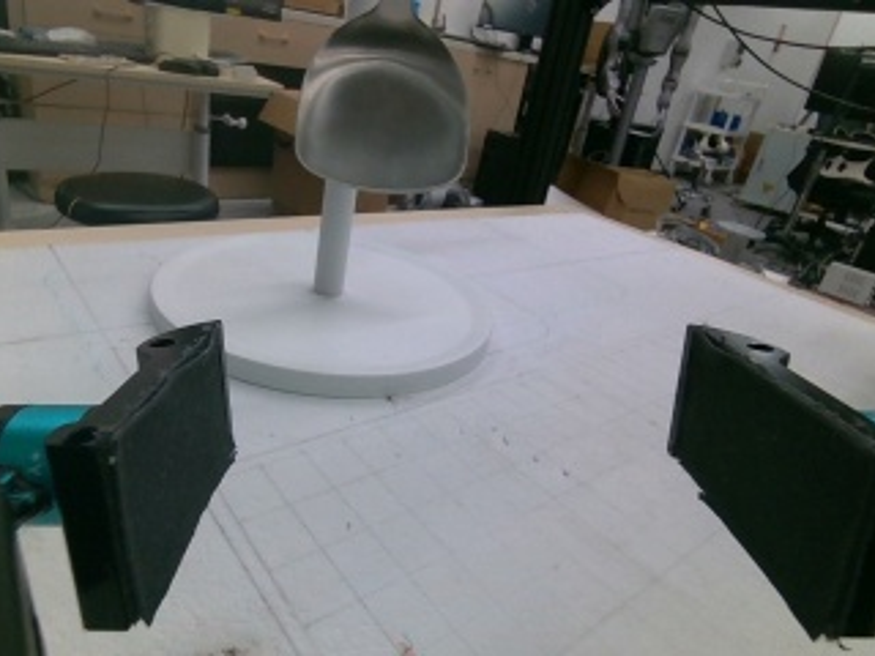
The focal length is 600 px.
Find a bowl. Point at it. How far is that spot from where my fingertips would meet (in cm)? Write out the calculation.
Where the fingertips would meet: pixel (444, 367), depth ≈ 11.4 cm
Bowl: pixel (384, 94), depth ≈ 28.8 cm
Forward = object depth - fingertip depth = 28.8 - 11.4 = 17.4 cm
Right of the fingertips ≈ -1.4 cm
Down from the fingertips ≈ -12.1 cm
Total distance = √(forward² + right² + down²) = √(17.4² + (-1.4)² + (-12.1)²) = 21.2 cm
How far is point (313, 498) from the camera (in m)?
0.226
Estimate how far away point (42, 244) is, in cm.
40.0
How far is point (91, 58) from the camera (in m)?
1.484
